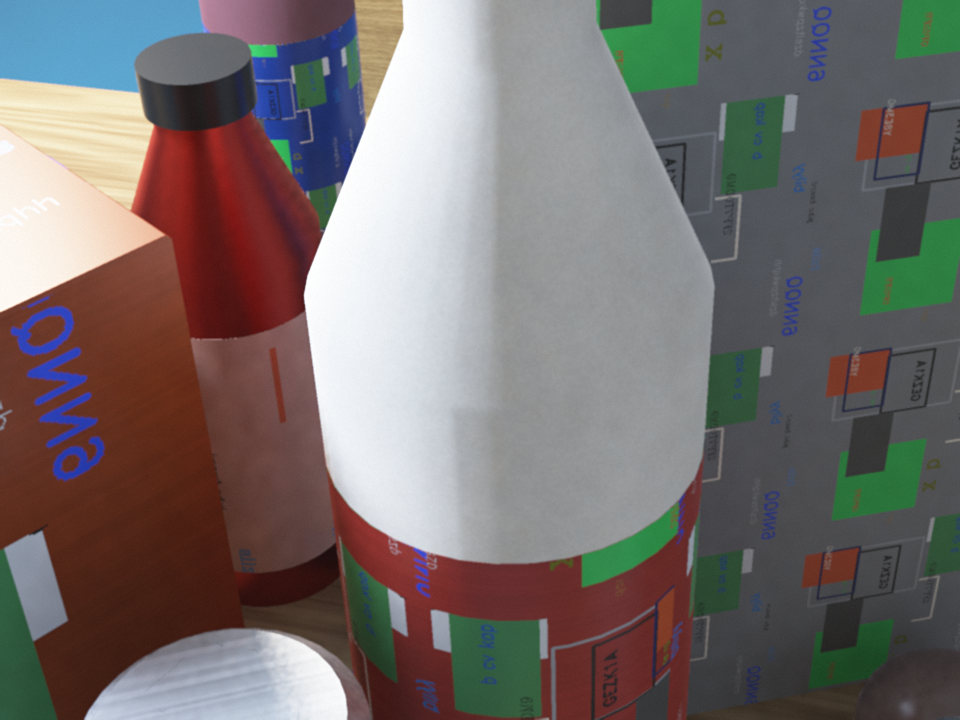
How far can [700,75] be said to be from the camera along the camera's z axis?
314 mm

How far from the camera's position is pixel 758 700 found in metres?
0.439

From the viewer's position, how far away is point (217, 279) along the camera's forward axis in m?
0.405

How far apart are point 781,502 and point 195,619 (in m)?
0.152

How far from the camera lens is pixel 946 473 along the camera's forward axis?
399 millimetres

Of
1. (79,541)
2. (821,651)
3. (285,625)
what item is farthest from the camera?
(285,625)

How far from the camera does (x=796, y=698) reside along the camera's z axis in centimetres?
44.1

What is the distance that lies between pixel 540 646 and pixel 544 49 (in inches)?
4.50

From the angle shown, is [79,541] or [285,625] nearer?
[79,541]

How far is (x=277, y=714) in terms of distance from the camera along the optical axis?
0.895ft

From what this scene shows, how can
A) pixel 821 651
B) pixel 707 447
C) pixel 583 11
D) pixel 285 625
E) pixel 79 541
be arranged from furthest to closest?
pixel 285 625 > pixel 821 651 > pixel 707 447 > pixel 79 541 > pixel 583 11

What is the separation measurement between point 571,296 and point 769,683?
0.220m

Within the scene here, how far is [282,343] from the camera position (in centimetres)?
42.3

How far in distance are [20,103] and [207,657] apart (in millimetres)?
535

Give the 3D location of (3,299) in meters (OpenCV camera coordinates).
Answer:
(-0.084, -0.011, 0.271)

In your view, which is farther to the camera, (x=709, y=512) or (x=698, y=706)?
(x=698, y=706)

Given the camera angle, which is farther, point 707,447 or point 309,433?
point 309,433

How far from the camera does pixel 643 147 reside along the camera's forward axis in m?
0.262

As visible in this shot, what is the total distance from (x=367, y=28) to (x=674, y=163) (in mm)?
1541

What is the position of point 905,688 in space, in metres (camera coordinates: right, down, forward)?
(0.109, 0.084, 0.392)

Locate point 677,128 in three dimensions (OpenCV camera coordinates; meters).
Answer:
(0.041, -0.048, 0.321)

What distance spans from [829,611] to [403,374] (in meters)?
0.207

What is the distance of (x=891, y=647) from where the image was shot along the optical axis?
437 millimetres
